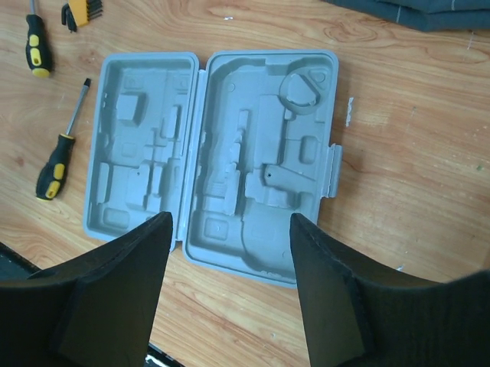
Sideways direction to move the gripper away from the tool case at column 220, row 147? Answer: right
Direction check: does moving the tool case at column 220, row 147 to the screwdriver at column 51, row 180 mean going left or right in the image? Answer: left
